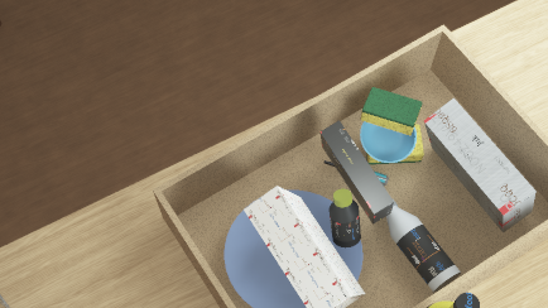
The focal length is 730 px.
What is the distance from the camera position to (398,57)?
1.31 metres

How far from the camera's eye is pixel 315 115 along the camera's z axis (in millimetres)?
1295

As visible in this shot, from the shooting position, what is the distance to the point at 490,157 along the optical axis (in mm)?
1161

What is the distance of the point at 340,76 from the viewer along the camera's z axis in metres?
2.25

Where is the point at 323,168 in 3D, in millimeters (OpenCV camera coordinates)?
(92, 27, 1332)

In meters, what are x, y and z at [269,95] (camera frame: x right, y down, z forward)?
(-0.013, -0.176, 2.219)

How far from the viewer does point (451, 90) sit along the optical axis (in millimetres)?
1400

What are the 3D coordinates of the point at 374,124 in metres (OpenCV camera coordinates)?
(0.176, -0.051, 1.284)

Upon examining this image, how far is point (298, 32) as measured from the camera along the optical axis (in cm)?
232.8

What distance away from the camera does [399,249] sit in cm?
125.6

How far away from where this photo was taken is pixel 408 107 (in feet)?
4.18

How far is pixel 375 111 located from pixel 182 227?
391mm

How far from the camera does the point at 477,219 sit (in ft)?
4.21
